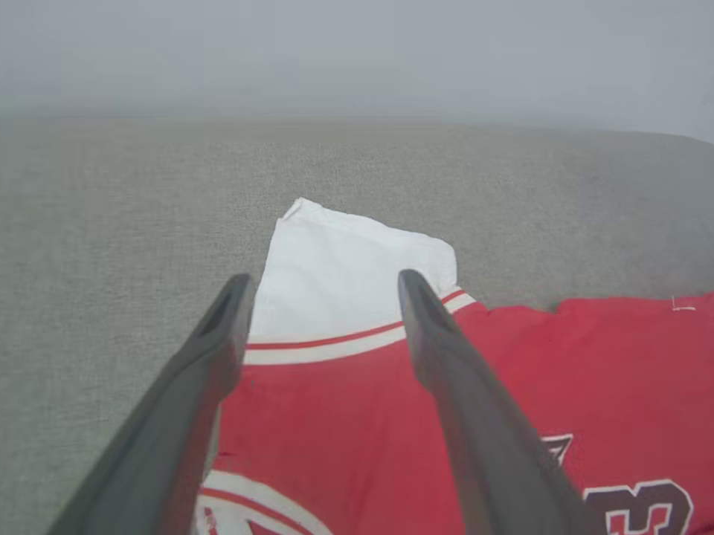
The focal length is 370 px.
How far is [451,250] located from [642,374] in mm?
167

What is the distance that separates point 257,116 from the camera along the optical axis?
1.662 feet

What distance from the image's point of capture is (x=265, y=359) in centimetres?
22.6

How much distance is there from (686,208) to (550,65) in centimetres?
28.0

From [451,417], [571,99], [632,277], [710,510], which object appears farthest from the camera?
[571,99]

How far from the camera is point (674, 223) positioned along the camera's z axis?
1.248ft

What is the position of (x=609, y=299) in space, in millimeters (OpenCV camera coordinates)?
(205, 26, 300)

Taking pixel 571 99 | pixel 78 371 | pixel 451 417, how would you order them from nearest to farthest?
pixel 451 417 < pixel 78 371 < pixel 571 99

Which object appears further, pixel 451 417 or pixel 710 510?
pixel 710 510

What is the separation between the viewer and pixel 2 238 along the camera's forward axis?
240 millimetres

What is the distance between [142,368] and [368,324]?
14.2 centimetres

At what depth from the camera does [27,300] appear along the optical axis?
0.22 meters

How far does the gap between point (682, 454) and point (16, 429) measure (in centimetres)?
40.9

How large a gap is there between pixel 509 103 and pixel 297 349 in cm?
54.8

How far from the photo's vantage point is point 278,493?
194 mm

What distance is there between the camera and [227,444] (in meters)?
0.20

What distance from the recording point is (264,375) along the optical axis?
0.722 ft

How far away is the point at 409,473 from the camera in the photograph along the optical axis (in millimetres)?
209

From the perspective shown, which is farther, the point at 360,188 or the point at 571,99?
the point at 571,99

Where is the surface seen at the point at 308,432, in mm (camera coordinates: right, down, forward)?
(-28, 94, 209)

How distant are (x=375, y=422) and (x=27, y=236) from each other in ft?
0.89

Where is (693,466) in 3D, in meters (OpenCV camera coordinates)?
(0.226, 0.134, 0.243)

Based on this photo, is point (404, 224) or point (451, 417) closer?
point (451, 417)
